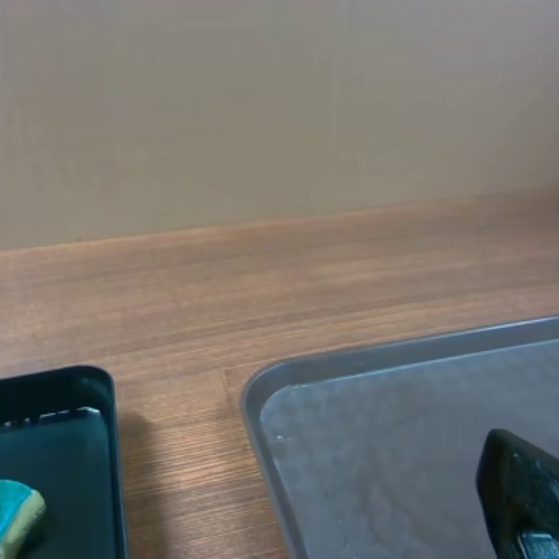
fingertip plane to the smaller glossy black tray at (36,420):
190 mm
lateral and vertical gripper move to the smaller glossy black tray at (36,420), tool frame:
left 129 mm, down 159 mm
